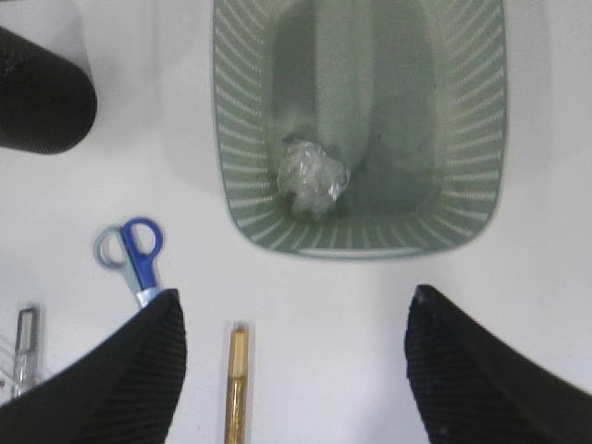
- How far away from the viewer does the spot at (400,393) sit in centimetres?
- 33.3 cm or so.
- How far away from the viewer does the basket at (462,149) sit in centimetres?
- 29.7 cm or so.
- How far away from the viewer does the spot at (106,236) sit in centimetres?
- 36.0 cm or so.
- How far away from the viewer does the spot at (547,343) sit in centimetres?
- 32.0 cm or so.
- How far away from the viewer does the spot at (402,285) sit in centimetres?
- 33.2 cm or so.
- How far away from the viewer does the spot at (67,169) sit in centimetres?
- 36.3 cm or so.
